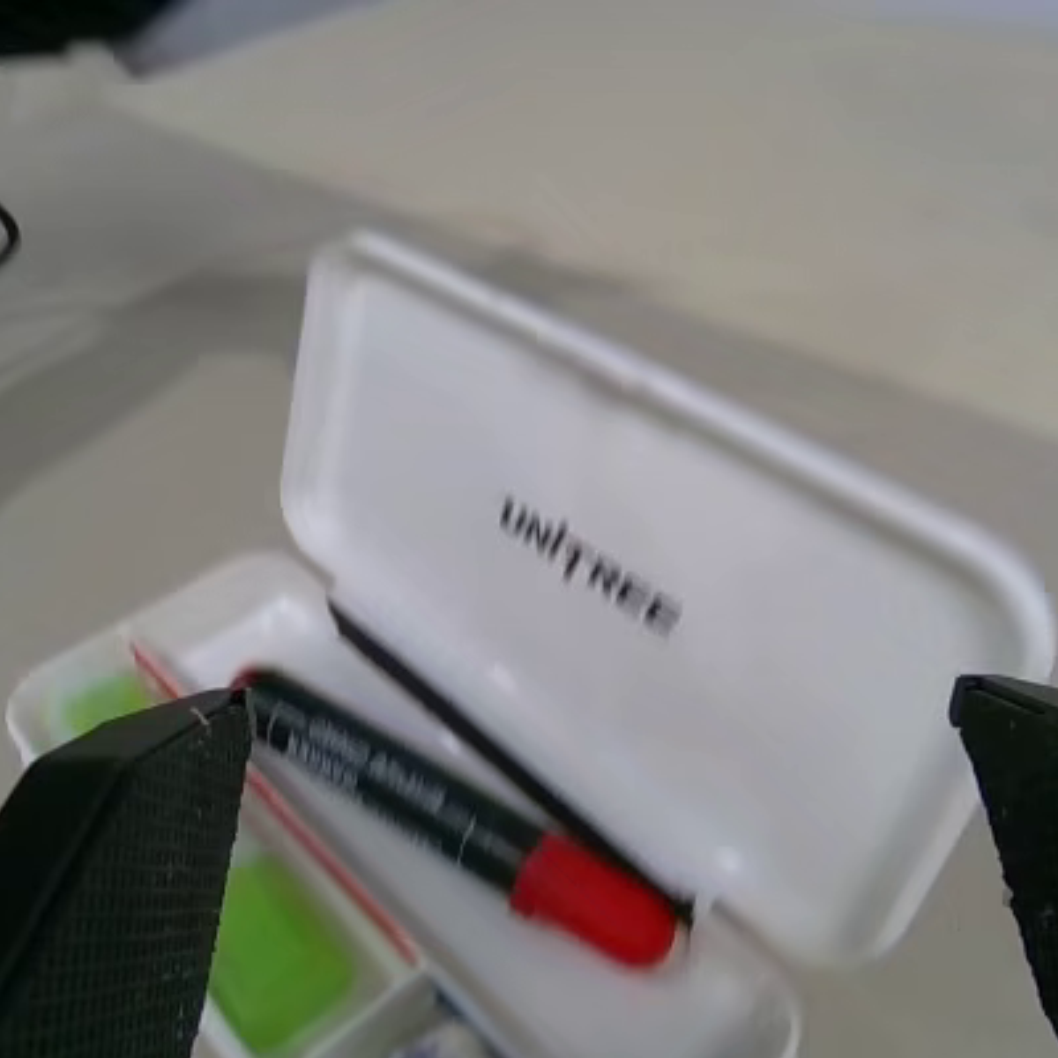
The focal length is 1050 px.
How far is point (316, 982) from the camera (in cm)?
20.7
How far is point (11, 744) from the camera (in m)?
0.282
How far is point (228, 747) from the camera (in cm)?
9.6
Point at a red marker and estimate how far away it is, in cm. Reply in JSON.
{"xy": [556, 884], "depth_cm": 21.2}
